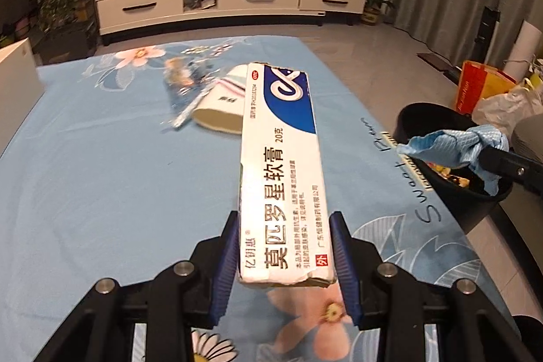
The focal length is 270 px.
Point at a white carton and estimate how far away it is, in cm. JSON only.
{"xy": [284, 229], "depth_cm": 11.3}
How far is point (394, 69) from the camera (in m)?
1.562
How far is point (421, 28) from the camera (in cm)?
213.2
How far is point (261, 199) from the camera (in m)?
0.119
